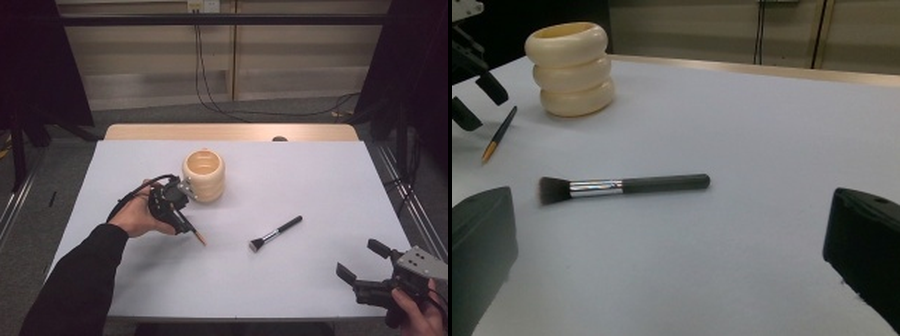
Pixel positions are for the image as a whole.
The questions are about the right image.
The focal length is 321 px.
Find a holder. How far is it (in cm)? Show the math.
Position in the image: (572, 70)
Opposite edges: (533, 75), (610, 64)
Apparent span = √((610 − 533)² + (75 − 64)²) = 78 px
True span ≈ 9.7 cm
Distance from the camera = focal length × true span / apparent span = 321 × 9.7 / 78 = 39.9 cm
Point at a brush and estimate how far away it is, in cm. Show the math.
Position in the image: (623, 183)
Opposite edges: (539, 190), (707, 187)
Apparent span = √((707 − 539)² + (190 − 187)²) = 168 px
True span ≈ 14.4 cm
Distance from the camera = focal length × true span / apparent span = 321 × 14.4 / 168 = 27.5 cm
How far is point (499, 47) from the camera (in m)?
0.99
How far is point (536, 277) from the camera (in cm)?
21.6
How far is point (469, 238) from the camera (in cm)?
6.7
